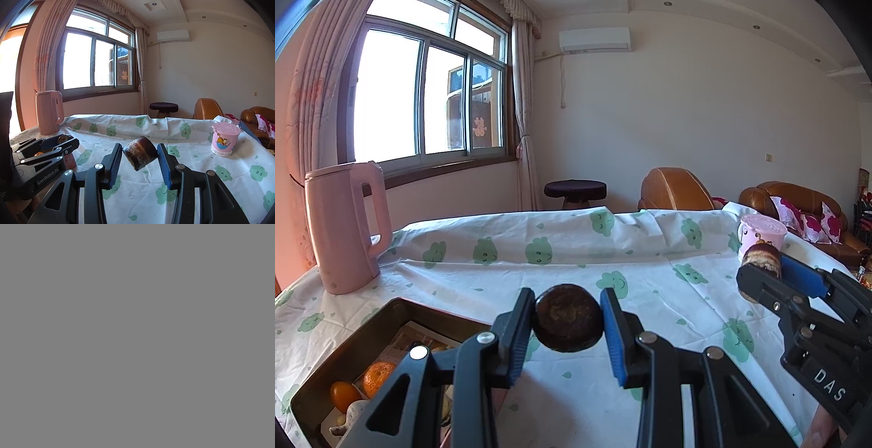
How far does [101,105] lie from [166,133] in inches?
56.09

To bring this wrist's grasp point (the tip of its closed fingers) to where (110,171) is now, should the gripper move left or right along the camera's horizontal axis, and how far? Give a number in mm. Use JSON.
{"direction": "left", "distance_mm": 23}

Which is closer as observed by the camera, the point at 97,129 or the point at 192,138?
the point at 192,138

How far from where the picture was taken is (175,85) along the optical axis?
2.26 meters

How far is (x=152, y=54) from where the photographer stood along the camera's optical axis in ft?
7.64

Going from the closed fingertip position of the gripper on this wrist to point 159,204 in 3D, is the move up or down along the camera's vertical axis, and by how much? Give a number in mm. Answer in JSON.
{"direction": "down", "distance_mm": 112}

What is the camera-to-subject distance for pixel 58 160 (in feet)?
0.28

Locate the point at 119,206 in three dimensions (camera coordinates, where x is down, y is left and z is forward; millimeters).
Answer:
(152, 33, 134)

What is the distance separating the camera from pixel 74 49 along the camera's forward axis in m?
1.04

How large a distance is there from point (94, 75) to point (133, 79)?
1.06 meters

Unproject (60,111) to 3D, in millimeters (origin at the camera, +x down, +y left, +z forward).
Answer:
(-38, 386, 411)

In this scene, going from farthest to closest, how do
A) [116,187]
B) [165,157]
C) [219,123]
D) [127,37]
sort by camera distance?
[127,37], [219,123], [116,187], [165,157]

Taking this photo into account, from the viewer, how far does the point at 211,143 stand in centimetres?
28.5

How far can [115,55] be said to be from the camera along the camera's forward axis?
1717 millimetres

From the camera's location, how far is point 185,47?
186.8cm

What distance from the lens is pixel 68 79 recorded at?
111.2cm

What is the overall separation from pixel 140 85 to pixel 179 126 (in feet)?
7.04

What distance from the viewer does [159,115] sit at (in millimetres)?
2147

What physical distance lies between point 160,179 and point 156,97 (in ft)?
8.15

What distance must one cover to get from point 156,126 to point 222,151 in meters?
0.25

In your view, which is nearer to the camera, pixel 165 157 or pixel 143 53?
pixel 165 157

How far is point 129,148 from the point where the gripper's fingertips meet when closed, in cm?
2.3

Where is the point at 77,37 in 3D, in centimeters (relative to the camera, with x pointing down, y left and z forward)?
(-119.9, 90.9, 100.8)

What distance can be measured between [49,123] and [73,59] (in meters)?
1.20

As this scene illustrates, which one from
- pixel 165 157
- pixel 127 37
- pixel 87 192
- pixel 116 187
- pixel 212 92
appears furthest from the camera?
pixel 127 37

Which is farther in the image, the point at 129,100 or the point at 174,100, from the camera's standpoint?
the point at 174,100

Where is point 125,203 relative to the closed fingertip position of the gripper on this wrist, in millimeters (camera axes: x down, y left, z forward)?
(113, 24, 13)
